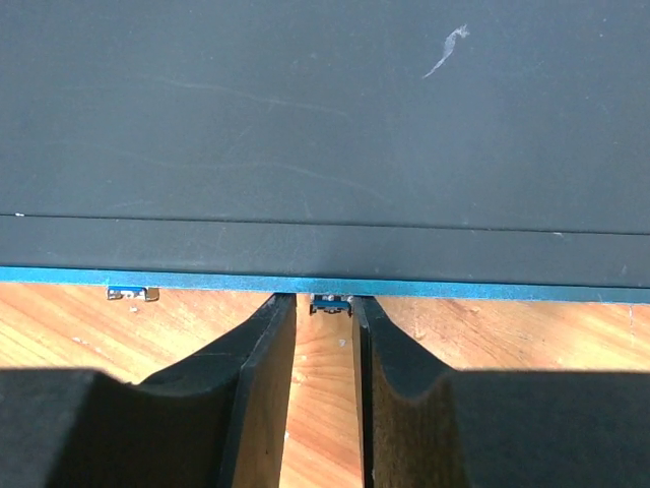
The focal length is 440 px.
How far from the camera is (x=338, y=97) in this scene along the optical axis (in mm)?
130

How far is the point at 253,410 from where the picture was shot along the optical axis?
0.081 meters

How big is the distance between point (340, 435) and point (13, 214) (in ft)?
0.444

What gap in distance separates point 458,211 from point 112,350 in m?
0.142

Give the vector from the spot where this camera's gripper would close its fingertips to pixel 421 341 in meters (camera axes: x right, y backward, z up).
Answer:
(0.038, -0.019, -0.019)

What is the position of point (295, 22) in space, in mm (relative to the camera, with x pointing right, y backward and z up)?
(-9, -132, 67)

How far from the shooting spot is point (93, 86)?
136 millimetres

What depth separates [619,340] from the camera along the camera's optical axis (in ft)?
0.536

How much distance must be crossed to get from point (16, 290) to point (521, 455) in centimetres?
20.2

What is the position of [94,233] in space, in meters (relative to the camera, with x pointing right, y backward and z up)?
(-0.069, -0.134, 0.003)

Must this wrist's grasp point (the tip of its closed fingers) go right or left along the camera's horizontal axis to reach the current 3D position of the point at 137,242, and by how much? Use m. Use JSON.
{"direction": "left", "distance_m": 0.056}

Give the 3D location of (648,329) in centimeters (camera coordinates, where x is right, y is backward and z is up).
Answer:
(12.5, -16.3, -3.3)

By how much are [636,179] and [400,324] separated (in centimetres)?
9.2

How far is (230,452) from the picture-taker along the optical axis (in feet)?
0.218

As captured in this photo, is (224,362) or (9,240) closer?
(224,362)

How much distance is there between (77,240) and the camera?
0.441ft

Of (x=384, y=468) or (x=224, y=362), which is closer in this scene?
(x=384, y=468)

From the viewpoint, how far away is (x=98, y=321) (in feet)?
0.577

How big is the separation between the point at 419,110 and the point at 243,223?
0.062 metres

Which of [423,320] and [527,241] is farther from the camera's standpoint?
[423,320]

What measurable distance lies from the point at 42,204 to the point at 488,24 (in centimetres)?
14.6

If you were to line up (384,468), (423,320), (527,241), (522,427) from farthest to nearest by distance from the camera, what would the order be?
(423,320) → (527,241) → (384,468) → (522,427)

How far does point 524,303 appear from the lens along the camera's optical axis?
0.545 feet

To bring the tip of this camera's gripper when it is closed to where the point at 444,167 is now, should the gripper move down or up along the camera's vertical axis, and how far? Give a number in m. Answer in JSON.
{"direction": "up", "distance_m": 0.041}

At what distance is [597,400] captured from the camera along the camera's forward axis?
0.105 ft

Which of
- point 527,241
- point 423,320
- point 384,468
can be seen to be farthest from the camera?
point 423,320

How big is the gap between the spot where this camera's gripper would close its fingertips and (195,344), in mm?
60
